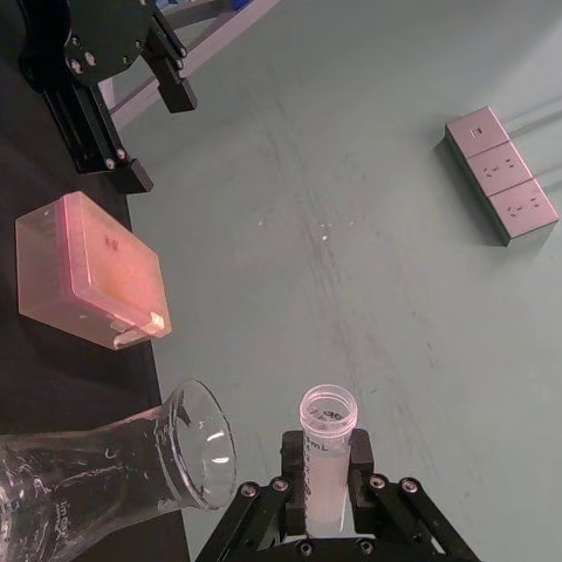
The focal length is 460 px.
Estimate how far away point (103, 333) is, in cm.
36.1
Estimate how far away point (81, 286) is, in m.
0.30
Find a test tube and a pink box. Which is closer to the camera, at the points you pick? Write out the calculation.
Test tube: pixel (329, 409), depth ≈ 14.9 cm
Pink box: pixel (89, 278), depth ≈ 30.7 cm
Depths: 14.9 < 30.7
Closer to the camera: test tube
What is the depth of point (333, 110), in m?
0.95
